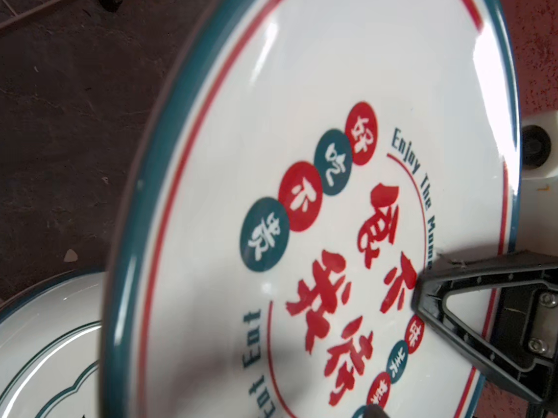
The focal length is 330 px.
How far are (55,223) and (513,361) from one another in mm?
271

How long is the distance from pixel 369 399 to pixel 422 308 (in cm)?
4.2

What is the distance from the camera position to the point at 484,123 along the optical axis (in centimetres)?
15.8

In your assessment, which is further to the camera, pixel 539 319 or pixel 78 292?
pixel 78 292

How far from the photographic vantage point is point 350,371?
11.8cm

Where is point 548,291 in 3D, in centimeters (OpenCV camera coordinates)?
(12.4, 3.7, 16.2)

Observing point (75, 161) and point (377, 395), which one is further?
point (75, 161)

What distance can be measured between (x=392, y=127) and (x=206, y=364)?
9.3 cm

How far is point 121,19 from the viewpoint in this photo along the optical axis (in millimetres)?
280

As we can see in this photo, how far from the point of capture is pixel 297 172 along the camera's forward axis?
0.088 m

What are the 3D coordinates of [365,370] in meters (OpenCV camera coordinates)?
(0.033, 0.058, 0.125)

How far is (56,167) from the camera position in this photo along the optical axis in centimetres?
21.9

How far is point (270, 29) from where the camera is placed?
6.8 cm

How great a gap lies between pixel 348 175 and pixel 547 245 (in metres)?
0.153

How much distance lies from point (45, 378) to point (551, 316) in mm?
263

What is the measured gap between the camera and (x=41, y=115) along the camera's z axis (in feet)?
0.716

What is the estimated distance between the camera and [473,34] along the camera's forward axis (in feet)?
0.443

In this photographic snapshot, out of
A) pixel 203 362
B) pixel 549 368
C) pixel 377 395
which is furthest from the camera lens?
pixel 549 368

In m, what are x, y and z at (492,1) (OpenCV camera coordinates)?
(0.079, -0.072, 0.136)

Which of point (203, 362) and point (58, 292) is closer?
point (203, 362)

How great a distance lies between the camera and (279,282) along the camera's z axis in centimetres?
8.9

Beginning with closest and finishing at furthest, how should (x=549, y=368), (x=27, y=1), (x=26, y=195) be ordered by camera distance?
1. (x=549, y=368)
2. (x=26, y=195)
3. (x=27, y=1)

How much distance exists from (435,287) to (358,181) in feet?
0.225
